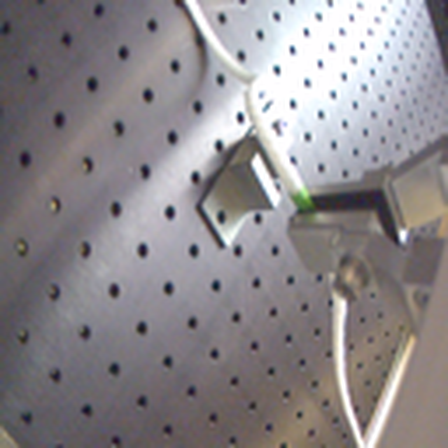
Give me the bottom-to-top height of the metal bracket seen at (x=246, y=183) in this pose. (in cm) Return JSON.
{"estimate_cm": 2.9}

